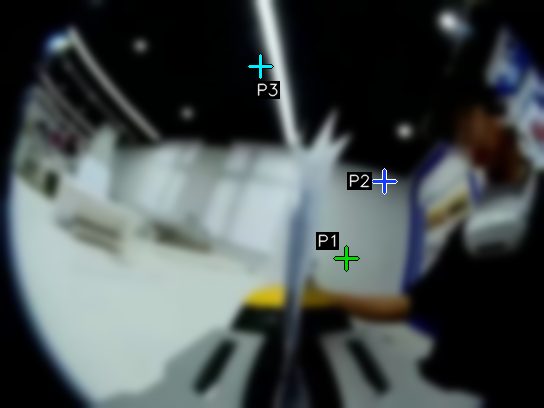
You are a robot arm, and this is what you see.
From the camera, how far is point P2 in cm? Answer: 255 centimetres
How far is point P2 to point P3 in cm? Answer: 250 centimetres
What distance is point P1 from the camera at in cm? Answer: 225 centimetres
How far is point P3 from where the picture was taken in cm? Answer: 183 centimetres
